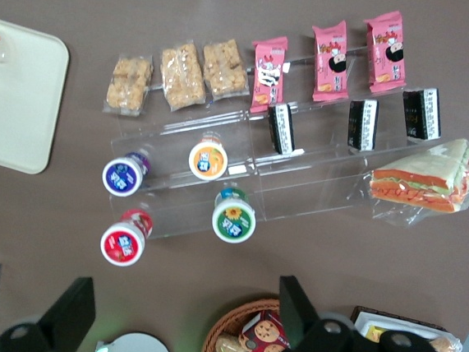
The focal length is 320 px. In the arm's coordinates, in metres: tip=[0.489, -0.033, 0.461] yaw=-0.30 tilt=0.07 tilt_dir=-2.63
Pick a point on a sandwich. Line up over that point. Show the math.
Sandwich: at (428, 178)
Where the gripper would land: (213, 171)
Error right in the image ≈ 0.266 m
Error up in the image ≈ -0.005 m
Image right, in the arm's axes = (cos(yaw), sin(yaw)) = (cos(-0.30), sin(-0.30)) = (0.955, -0.296)
Image up, in the arm's axes = (-sin(yaw), cos(yaw)) = (0.296, 0.955)
Move = error right × image right + error up × image up = 0.266 × (0.955, -0.296) + (-0.005) × (0.296, 0.955) = (0.253, -0.084) m
Goal = tip + move = (0.489, -0.033) + (0.253, -0.084) = (0.742, -0.117) m
Distance to move = √(0.253² + (-0.084)²) = 0.267 m
Lined up to begin with (within 0.02 m)? 0.267 ≥ 0.02, so no
